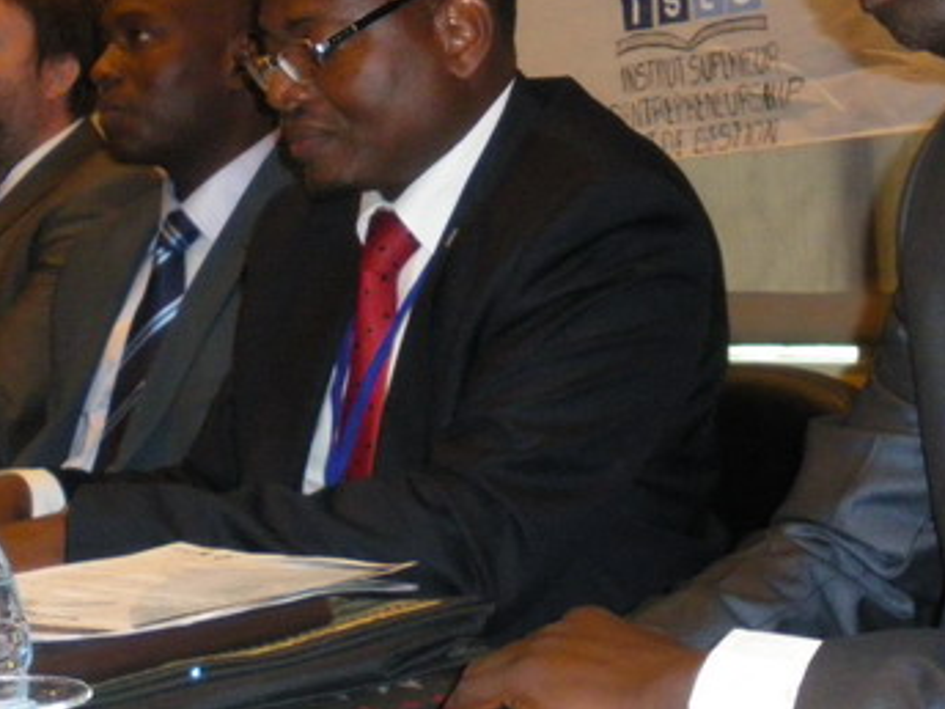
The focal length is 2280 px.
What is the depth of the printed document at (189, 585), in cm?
137.1
